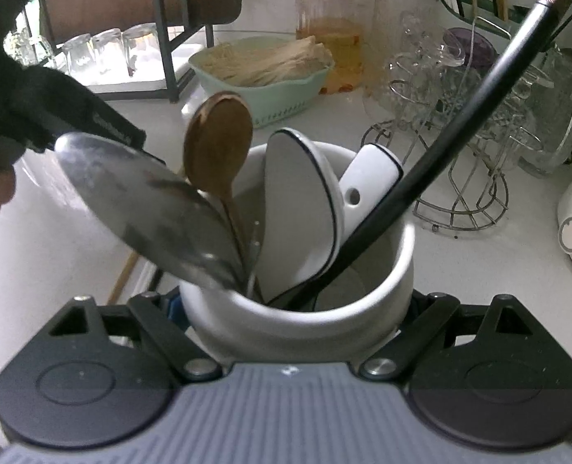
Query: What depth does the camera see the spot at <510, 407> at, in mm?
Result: In camera coordinates, the spot at <510, 407> has a depth of 37mm.
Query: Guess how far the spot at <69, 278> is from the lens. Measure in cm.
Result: From where the picture was taken, the spot at <69, 278> is about 19.9cm away.
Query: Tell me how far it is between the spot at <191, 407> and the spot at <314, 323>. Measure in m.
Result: The actual distance between the spot at <191, 407> and the spot at <314, 323> is close to 0.037m.
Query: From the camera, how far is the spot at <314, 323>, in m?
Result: Measured from the camera, the spot at <314, 323> is 0.072m away.
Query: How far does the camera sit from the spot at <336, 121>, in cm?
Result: The distance from the camera to the spot at <336, 121> is 32.6cm.
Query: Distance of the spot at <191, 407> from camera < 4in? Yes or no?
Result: Yes
